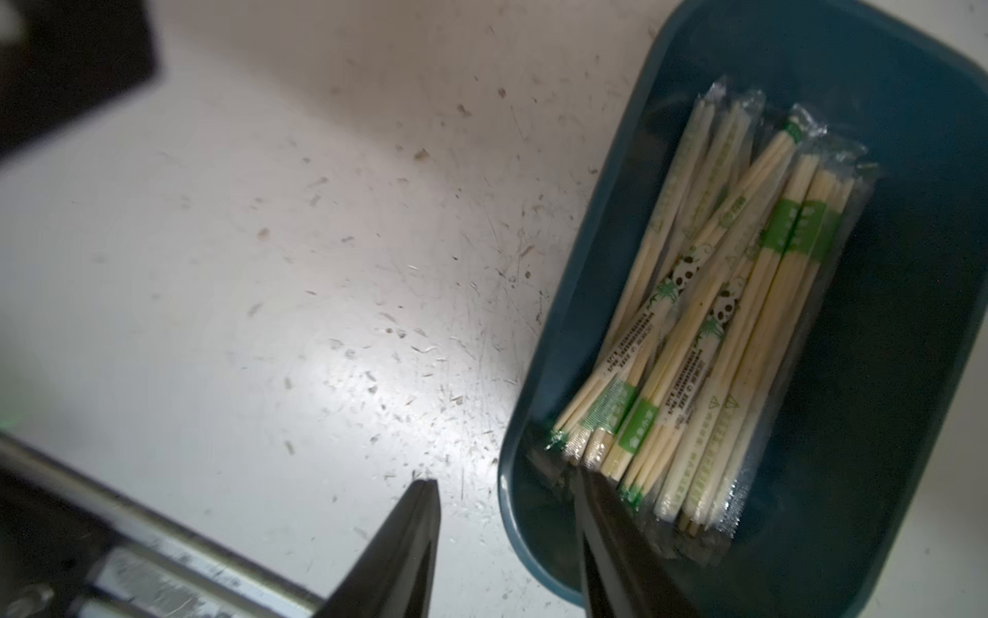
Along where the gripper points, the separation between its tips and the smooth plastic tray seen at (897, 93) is 11.1 cm.
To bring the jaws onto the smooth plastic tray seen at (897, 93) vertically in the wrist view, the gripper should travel 9.7 cm up.
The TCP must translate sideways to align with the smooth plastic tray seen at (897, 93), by 17.1 cm to the right.
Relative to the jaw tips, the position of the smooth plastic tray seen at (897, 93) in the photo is higher.
